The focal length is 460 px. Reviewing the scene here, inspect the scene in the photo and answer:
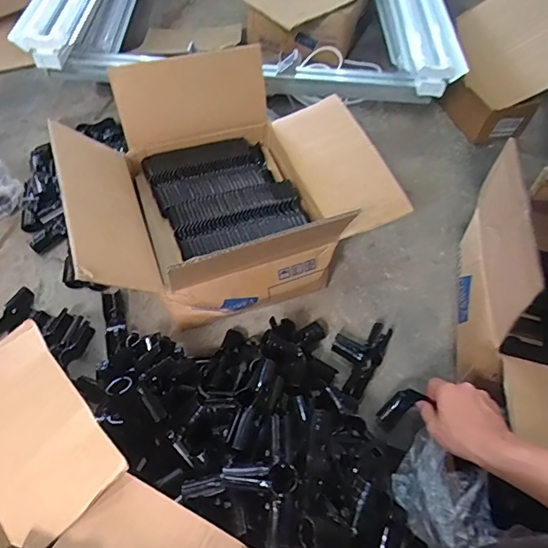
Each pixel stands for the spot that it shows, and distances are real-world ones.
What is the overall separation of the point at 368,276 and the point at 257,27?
72.4cm

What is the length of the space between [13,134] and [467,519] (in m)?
1.08

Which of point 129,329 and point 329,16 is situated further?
point 329,16

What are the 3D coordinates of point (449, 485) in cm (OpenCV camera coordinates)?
(21.3, 25.7, 56.0)

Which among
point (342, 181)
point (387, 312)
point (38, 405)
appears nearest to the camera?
point (38, 405)

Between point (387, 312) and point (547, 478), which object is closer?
point (547, 478)

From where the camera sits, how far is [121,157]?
0.79m

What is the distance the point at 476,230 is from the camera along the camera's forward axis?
0.74 meters

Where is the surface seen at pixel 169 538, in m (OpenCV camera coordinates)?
(-0.109, 0.276, 0.480)

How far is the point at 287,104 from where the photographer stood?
1.04 meters

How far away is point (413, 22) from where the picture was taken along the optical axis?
0.96 meters

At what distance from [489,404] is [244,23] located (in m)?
1.09

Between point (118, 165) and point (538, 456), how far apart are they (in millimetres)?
708

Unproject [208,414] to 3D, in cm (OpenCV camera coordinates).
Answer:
(-8.5, 18.4, 60.2)

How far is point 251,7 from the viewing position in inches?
44.50

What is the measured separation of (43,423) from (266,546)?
0.28m

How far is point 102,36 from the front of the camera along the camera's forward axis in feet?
3.32

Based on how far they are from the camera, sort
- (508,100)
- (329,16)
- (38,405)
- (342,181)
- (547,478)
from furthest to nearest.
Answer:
1. (508,100)
2. (329,16)
3. (342,181)
4. (38,405)
5. (547,478)

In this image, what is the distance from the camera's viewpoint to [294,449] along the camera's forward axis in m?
0.52

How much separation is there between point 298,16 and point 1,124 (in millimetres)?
717

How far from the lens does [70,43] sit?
887 millimetres

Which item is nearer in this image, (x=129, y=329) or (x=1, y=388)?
(x=1, y=388)

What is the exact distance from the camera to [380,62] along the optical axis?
3.733 feet
